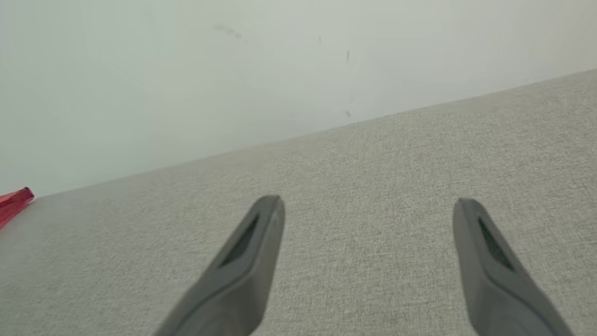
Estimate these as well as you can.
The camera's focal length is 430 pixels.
distance to the surface at (203, 98) minus distance to the surface at (137, 194): 26.0 cm
the surface at (533, 242) camera range: 21.6 cm
the surface at (355, 260) depth estimate: 25.1 cm
Euclidean distance the surface at (549, 249) to the surface at (203, 98): 58.9 cm
greater camera distance (the surface at (111, 258), the surface at (35, 106)): the surface at (35, 106)
estimated 3D distance, the surface at (111, 258) to the surface at (35, 106): 52.3 cm
the surface at (549, 249) depth: 20.9 cm
